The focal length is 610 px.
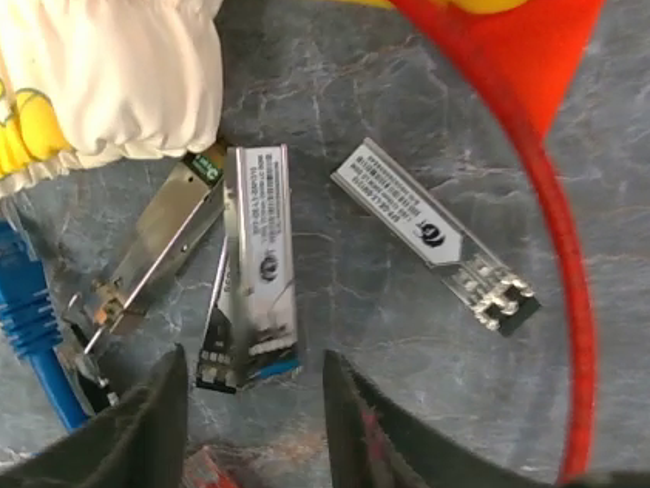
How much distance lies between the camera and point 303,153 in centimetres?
15.3

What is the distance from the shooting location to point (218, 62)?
0.122 metres

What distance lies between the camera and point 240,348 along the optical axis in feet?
0.486

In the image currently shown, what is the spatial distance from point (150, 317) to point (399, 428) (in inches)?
3.49

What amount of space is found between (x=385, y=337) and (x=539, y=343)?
0.044m

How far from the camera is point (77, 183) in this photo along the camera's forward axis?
14.8 cm

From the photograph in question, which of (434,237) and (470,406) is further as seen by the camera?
(470,406)

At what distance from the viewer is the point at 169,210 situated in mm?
145

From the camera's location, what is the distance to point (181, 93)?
4.53 inches

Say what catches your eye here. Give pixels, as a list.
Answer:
- blue cable plug [6,280]

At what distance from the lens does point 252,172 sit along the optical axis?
0.141 meters

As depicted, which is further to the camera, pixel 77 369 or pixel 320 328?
pixel 320 328

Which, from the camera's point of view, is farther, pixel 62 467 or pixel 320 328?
pixel 320 328

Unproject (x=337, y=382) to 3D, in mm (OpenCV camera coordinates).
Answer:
(2, 27, 119)

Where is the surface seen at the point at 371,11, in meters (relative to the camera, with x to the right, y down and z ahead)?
(0.010, -0.054, 0.146)

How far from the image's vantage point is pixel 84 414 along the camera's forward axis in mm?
144

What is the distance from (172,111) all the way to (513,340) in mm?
114

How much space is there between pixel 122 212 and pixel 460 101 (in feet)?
0.291
